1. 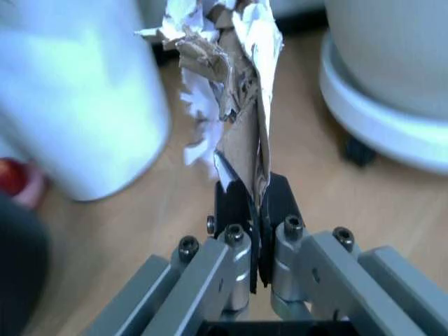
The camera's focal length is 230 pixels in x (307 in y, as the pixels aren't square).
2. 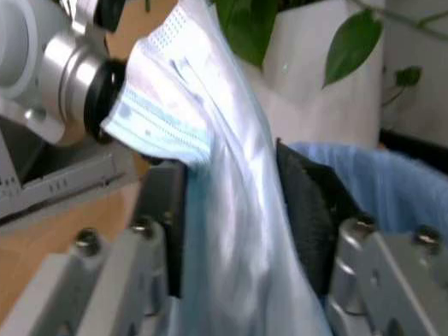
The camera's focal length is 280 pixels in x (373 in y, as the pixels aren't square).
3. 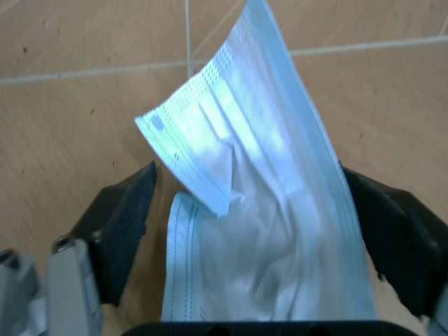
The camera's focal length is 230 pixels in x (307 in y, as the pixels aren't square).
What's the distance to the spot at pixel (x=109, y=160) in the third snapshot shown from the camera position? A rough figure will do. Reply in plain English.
From the lens, the spot at pixel (x=109, y=160) in the third snapshot shown is about 0.17 m away.
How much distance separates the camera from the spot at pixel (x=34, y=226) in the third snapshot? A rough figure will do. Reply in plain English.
Measured from the camera, the spot at pixel (x=34, y=226) in the third snapshot is 0.15 m away.
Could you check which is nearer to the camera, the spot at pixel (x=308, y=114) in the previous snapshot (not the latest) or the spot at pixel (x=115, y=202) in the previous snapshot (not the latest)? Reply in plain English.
Out of the spot at pixel (x=308, y=114) in the previous snapshot (not the latest) and the spot at pixel (x=115, y=202) in the previous snapshot (not the latest), closest to the camera is the spot at pixel (x=308, y=114) in the previous snapshot (not the latest).
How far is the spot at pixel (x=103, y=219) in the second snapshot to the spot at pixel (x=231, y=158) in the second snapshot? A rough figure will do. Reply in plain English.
Measured point to point, the spot at pixel (x=103, y=219) in the second snapshot and the spot at pixel (x=231, y=158) in the second snapshot are 1.04 m apart.
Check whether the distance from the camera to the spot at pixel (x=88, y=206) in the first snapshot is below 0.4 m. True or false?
false
